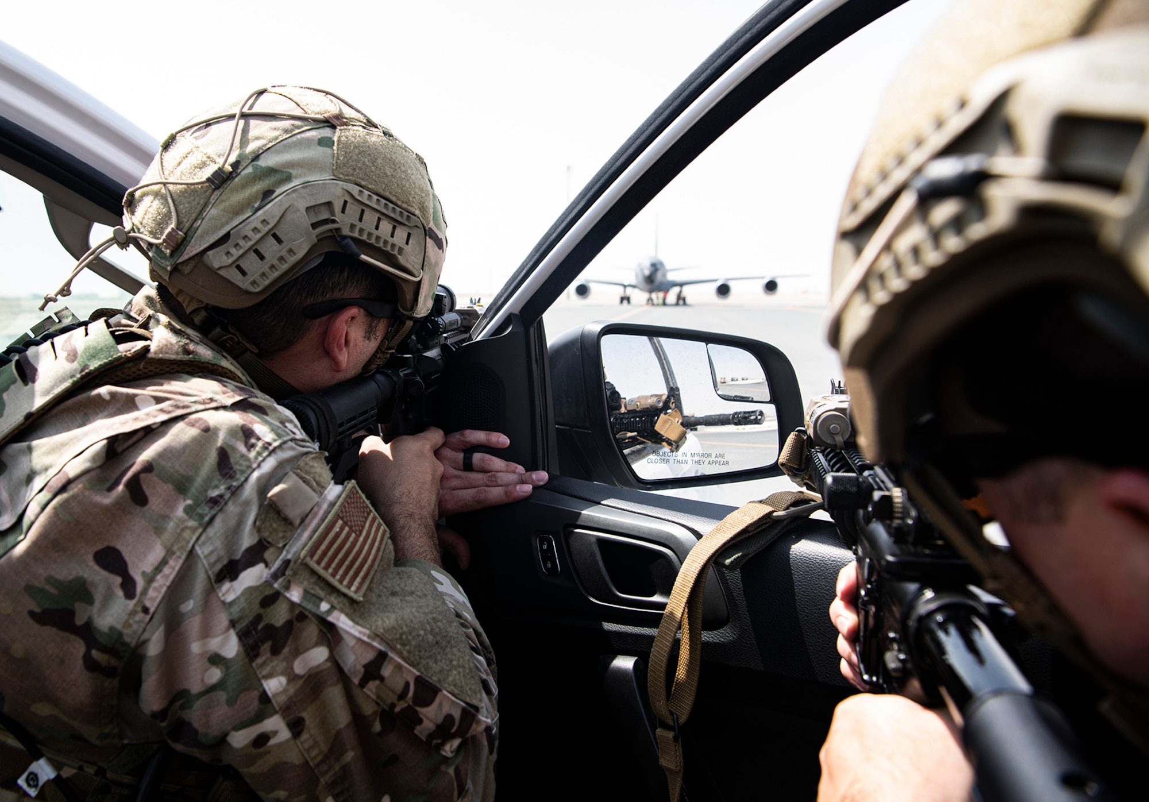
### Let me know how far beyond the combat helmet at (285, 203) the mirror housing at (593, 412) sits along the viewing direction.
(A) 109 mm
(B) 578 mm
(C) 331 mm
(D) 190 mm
C

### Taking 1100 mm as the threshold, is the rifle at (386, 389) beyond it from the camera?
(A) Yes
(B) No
B

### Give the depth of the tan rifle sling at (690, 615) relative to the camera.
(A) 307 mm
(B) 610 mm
B

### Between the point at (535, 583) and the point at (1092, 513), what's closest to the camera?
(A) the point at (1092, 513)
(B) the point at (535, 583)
A

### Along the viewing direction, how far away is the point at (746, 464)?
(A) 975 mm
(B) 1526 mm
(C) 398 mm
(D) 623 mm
A

